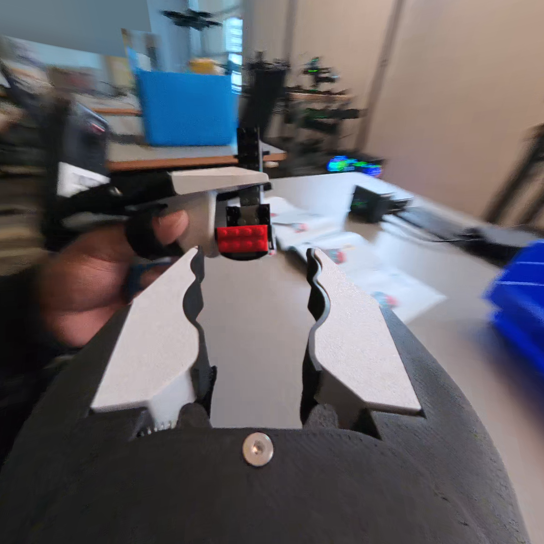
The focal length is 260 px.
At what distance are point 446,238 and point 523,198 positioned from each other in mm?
2227

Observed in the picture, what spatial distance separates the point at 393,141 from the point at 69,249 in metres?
3.34

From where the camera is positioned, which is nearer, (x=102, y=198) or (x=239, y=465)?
(x=239, y=465)

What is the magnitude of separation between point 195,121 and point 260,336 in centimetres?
113.9

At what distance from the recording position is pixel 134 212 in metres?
0.17

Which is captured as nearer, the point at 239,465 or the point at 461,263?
the point at 239,465

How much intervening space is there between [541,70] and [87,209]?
293.4 centimetres

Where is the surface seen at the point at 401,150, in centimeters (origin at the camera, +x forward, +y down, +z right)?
(281.0, -128.3, 135.1)

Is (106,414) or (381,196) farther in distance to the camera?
(381,196)

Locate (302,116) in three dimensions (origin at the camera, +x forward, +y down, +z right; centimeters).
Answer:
(261.0, -155.9, 29.6)

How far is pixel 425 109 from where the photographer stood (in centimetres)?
252.9

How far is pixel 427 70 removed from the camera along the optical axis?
7.987 feet

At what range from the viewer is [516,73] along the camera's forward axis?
1982mm

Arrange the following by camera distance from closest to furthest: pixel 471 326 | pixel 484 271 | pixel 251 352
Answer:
pixel 251 352 → pixel 471 326 → pixel 484 271

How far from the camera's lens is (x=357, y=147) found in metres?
3.03

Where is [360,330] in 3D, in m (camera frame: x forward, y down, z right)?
(0.085, 0.019, 0.028)

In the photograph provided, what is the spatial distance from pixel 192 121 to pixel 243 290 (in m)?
1.06

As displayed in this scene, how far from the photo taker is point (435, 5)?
2.27 meters

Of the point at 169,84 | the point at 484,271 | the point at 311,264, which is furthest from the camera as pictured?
the point at 169,84

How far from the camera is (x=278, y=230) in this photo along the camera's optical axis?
426 mm

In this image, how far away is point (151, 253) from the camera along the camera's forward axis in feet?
0.56

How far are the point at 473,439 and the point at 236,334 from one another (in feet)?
0.74

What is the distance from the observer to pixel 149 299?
91mm
